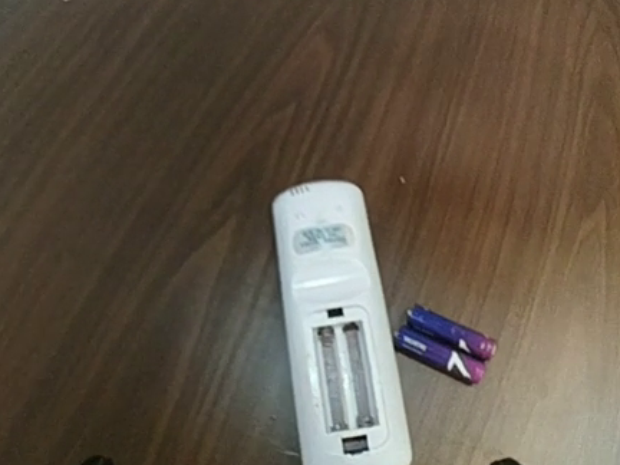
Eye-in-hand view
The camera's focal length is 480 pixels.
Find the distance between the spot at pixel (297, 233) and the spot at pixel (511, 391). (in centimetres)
About 12.3 cm
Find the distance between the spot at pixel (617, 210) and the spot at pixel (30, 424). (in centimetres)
About 33.8 cm
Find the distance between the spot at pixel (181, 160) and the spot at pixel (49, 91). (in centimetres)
About 14.5 cm
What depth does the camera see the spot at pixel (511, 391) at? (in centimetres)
About 19.8 cm
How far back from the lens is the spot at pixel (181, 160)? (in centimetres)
About 27.3 cm
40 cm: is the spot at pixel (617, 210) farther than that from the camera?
No
